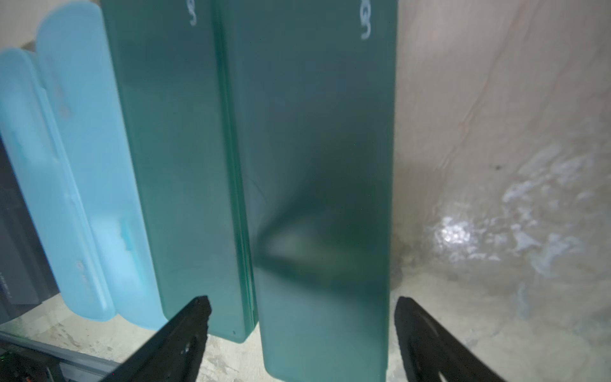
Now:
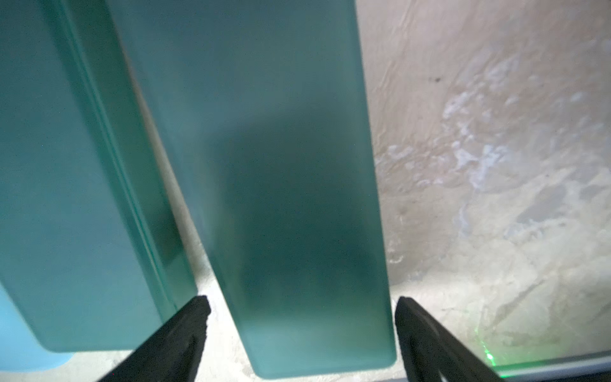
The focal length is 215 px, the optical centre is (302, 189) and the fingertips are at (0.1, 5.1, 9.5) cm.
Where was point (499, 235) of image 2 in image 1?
[569, 328]
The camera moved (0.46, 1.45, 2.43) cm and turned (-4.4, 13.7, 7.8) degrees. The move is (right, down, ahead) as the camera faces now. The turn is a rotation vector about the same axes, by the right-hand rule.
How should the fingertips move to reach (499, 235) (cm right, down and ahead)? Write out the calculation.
In image 1: (569, 328)
Lens distortion: small
With the camera's turn undone = (569, 328) rotated by (4.4, -13.7, -7.8) degrees = (471, 255)
Shift in x = 471 - 499 = -28 px
Pixels from centre = 471 - 302 = 169 px
Depth = (focal length * move right - pixels from centre * move ahead) / shift = (215 * 0.46 - 169 * 2.43) / (-28) = (98.9 - 410.67) / (-28) = -311.77 / (-28) = 11.1 cm
Right of the camera ~ 10.3 cm
Down from the camera ~ 2.2 cm
From the fingertips = (right, down, depth) - fingertips = (10.3, 2.2, 11.1) - (0.1, 5.1, 9.5) = (10.2, -2.9, 1.6) cm
Is that point where the fingertips would close? no
